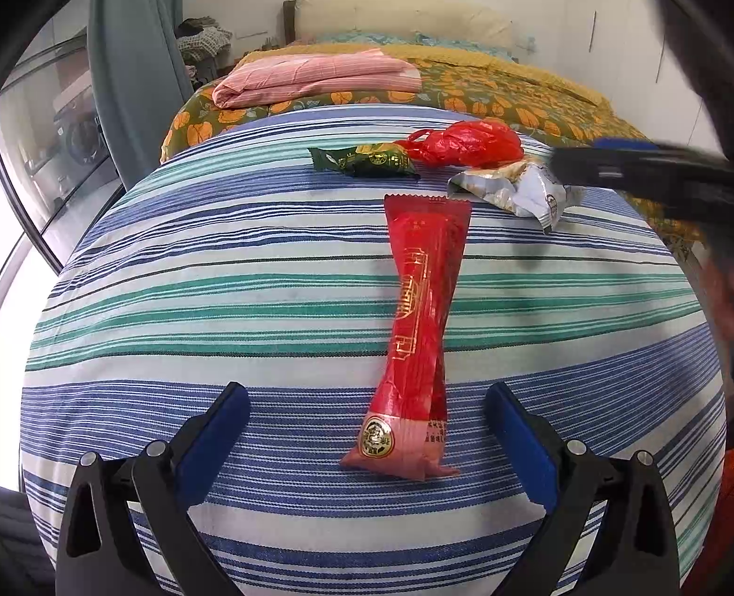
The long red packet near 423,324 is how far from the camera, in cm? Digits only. 9.3
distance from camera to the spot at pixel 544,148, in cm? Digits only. 31.2
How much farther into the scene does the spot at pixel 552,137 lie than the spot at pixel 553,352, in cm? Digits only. 26.9
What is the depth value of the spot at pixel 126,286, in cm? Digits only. 14.9
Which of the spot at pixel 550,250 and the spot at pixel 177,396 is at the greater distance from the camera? spot at pixel 550,250
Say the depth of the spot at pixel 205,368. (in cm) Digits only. 11.8
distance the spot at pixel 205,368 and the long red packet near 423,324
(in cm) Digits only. 10.1
